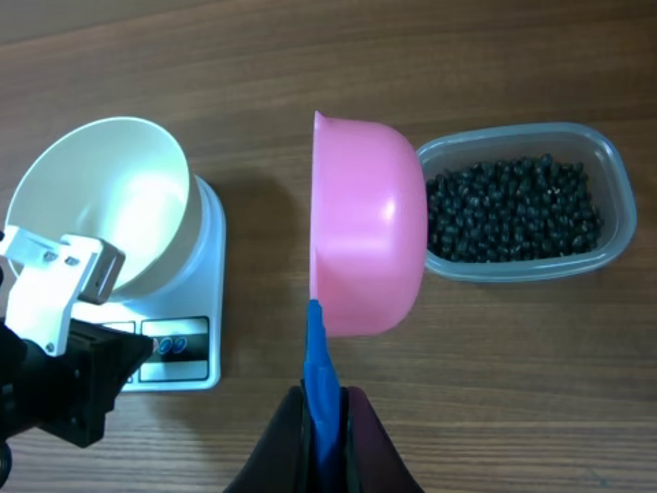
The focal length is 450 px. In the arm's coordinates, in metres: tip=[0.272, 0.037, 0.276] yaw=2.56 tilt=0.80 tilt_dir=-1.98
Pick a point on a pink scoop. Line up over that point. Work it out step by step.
Pink scoop: at (368, 217)
Where the gripper would land: (387, 412)
Offset right in the image ≈ 0.009 m, after correcting for the viewing angle (in raw pixels, the point is left of the landing spot)
Offset up in the image ≈ 0.046 m
Image right, in the arm's axes = (cos(yaw), sin(yaw)) = (cos(2.56), sin(2.56)) = (-0.836, 0.549)
Image up, in the arm's axes = (-sin(yaw), cos(yaw)) = (-0.549, -0.836)
Move = offset right · image right + offset up · image up = 0.009 · (-0.836, 0.549) + 0.046 · (-0.549, -0.836) = (-0.033, -0.034) m
New position = tip + move = (0.272, 0.037) + (-0.033, -0.034) = (0.239, 0.003) m
Distance to move = √((-0.033)² + (-0.034)²) = 0.047 m
Lined up before moving (within 0.02 m)? 0.047 ≥ 0.02, so no
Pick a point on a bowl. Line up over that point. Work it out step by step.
Bowl: at (107, 186)
Where the gripper would land: (387, 412)
Offset right in the image ≈ -0.260 m
Offset up in the image ≈ 0.202 m
Image right, in the arm's axes = (cos(yaw), sin(yaw)) = (cos(2.56), sin(2.56)) = (-0.836, 0.549)
Image up, in the arm's axes = (-sin(yaw), cos(yaw)) = (-0.549, -0.836)
Move = offset right · image right + offset up · image up = -0.260 · (-0.836, 0.549) + 0.202 · (-0.549, -0.836) = (0.106, -0.312) m
New position = tip + move = (0.272, 0.037) + (0.106, -0.312) = (0.378, -0.275) m
Distance to move = √(0.106² + (-0.312)²) = 0.330 m
Lined up before moving (within 0.02 m)? 0.330 ≥ 0.02, so no
